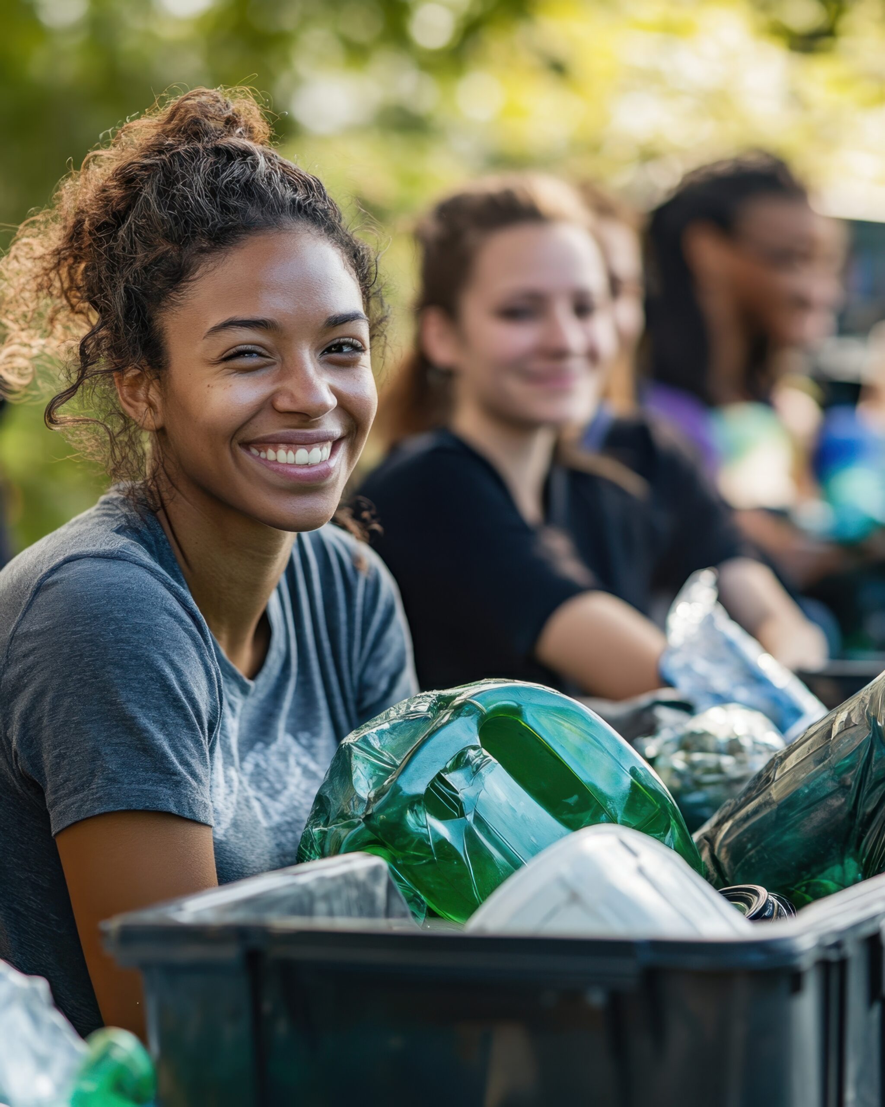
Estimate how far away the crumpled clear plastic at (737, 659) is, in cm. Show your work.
Edges: (677, 595), (796, 738)
True size ≈ 10.8 cm
Size in pixels = √((796 - 677)² + (738 - 595)²) = 186 px
Focal length ≈ 5120 px
Depth = focal length × true size / size in pixels = 5120 × 10.8 / 186 = 297.3 cm
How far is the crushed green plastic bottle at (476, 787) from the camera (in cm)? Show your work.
Edges: (298, 858), (662, 782)
True size ≈ 19.1 cm
Size in pixels = √((662 - 298)² + (858 - 782)²) = 372 px
Depth = focal length × true size / size in pixels = 5120 × 19.1 / 372 = 262.9 cm
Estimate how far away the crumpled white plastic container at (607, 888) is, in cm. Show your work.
Edges: (467, 920), (750, 927)
True size ≈ 13.6 cm
Size in pixels = √((750 - 467)² + (927 - 920)²) = 283 px
Depth = focal length × true size / size in pixels = 5120 × 13.6 / 283 = 246.0 cm
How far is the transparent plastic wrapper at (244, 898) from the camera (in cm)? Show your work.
Edges: (105, 926), (412, 918)
True size ≈ 14.9 cm
Size in pixels = √((412 - 105)² + (926 - 918)²) = 307 px
Depth = focal length × true size / size in pixels = 5120 × 14.9 / 307 = 248.5 cm
